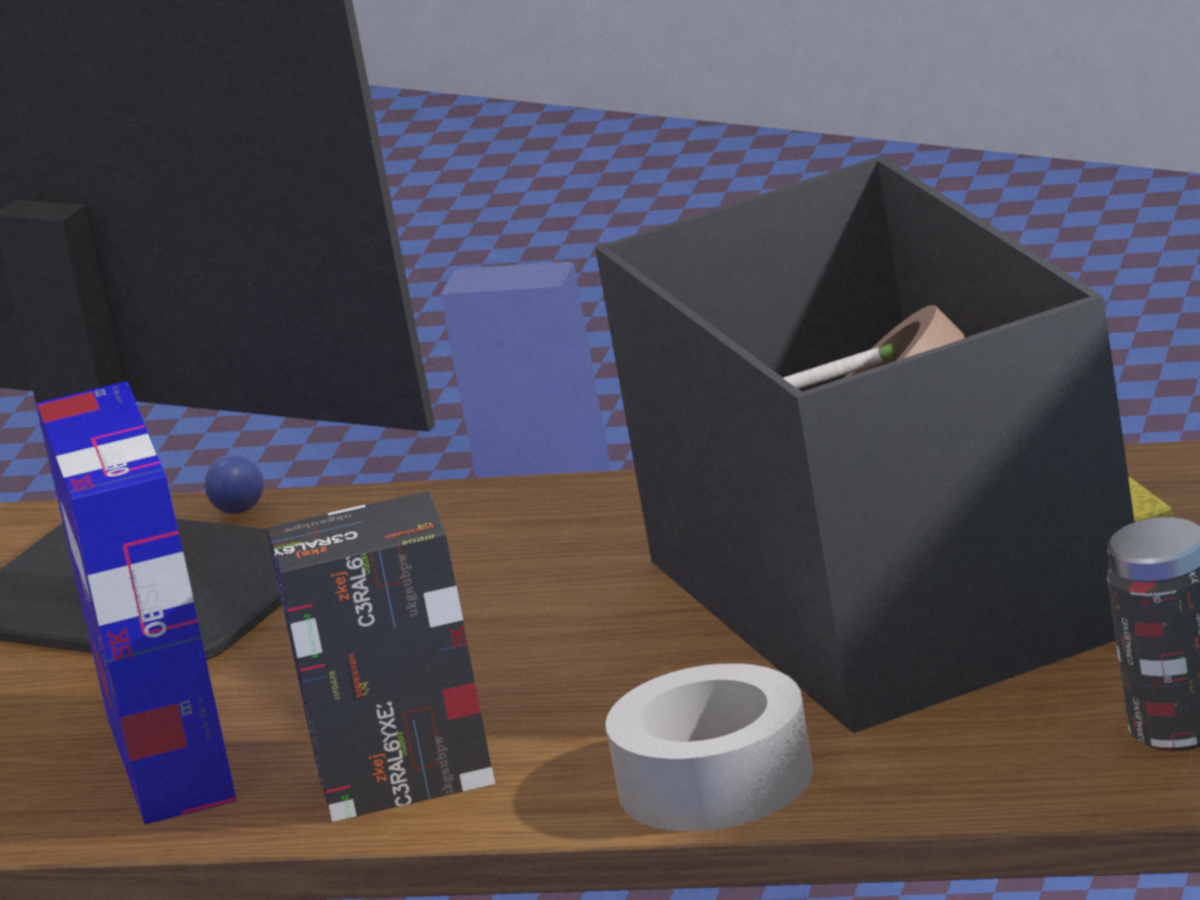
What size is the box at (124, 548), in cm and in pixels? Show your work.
Real size ~ 26.4 cm
Edges: (89, 391), (185, 814)
Size in pixels = sqrt((185 - 89)**2 + (814 - 391)**2) = 434 px
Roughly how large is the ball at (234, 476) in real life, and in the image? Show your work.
Real size ~ 3.9 cm
Edges: (234, 454), (234, 513)
Size in pixels = 513 - 454 = 59 px
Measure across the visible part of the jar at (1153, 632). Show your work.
Real size ~ 13.2 cm
Edges: (1153, 518), (1153, 747)
Size in pixels = 747 - 518 = 229 px
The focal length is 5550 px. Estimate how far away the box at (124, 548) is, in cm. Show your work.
Depth = focal length * real size / size in pixels = 5550 * 26.4 / 434 = 337.6 cm
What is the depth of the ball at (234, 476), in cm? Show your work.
Depth = focal length * real size / size in pixels = 5550 * 3.9 / 59 = 366.9 cm
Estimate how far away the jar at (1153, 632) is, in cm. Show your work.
Depth = focal length * real size / size in pixels = 5550 * 13.2 / 229 = 319.9 cm
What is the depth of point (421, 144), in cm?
678.7
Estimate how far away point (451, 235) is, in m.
6.500
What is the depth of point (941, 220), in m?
3.435
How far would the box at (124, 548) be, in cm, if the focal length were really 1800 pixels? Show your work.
Depth = focal length * real size / size in pixels = 1800 * 26.4 / 434 = 109.5 cm
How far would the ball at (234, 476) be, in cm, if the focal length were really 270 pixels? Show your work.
Depth = focal length * real size / size in pixels = 270 * 3.9 / 59 = 17.8 cm
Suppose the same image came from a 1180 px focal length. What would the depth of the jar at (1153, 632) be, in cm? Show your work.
Depth = focal length * real size / size in pixels = 1180 * 13.2 / 229 = 68.0 cm
